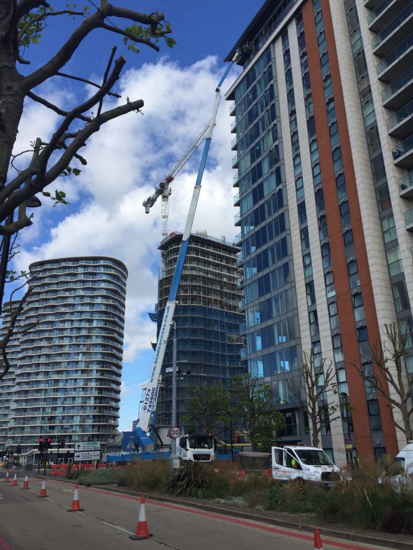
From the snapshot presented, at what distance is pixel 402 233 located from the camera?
33156 mm

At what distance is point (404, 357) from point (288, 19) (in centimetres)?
3858

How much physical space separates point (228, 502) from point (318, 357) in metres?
25.9

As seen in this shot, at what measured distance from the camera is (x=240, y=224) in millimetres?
54156

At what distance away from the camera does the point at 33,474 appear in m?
46.0

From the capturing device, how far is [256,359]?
46.1 m

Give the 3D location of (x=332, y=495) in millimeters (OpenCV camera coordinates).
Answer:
(3021, 5283, 10898)

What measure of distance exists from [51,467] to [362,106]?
5638cm

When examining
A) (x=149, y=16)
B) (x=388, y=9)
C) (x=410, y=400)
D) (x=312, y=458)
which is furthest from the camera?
(x=388, y=9)

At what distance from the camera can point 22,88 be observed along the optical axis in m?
4.92

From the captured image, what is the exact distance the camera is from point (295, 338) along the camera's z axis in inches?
1624

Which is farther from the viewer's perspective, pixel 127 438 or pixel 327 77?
pixel 327 77

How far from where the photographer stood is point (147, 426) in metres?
32.2

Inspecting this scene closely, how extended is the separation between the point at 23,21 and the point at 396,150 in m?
34.2

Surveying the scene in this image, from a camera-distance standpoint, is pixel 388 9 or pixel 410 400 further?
pixel 388 9

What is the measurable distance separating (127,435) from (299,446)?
18.2 m

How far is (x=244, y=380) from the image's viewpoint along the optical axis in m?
41.6

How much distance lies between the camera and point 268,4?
175 feet

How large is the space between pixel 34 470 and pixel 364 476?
54.5m

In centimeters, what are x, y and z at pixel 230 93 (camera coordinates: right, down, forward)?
(327, -2455, 6172)

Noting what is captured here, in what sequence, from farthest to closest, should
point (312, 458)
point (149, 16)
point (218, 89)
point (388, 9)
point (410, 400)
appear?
1. point (218, 89)
2. point (388, 9)
3. point (410, 400)
4. point (312, 458)
5. point (149, 16)

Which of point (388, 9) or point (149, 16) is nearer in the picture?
point (149, 16)

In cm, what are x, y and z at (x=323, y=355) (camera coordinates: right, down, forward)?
(981, 677, 3812)
